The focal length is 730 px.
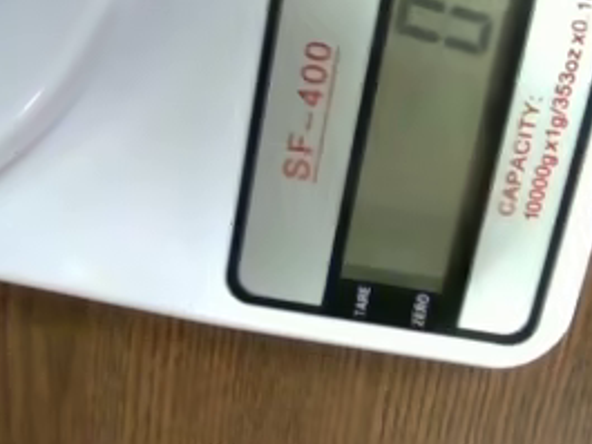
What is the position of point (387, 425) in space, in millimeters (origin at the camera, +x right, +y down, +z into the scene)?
(19, 43, 151)

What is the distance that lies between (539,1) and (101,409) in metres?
0.12

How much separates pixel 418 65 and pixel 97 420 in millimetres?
102

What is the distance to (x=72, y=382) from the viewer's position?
0.16m

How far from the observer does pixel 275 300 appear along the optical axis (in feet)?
0.41

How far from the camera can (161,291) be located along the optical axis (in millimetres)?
127

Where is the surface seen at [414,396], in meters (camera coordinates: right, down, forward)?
(0.025, 0.036, 0.149)

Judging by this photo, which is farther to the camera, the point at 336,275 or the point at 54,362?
the point at 54,362

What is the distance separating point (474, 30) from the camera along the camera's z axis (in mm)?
119

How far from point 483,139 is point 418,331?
0.04 m

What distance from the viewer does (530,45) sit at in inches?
4.69

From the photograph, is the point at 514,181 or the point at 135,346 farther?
the point at 135,346

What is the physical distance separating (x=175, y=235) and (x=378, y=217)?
3.5 cm

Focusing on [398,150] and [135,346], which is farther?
[135,346]

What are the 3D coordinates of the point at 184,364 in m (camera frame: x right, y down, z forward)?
(-0.024, 0.031, 0.154)

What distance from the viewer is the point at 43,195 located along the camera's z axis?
125 mm

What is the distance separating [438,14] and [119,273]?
0.226 ft

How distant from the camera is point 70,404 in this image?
0.16 meters

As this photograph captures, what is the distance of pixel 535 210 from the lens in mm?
124

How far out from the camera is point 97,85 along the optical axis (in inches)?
4.75

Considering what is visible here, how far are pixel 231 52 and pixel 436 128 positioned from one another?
0.118 ft
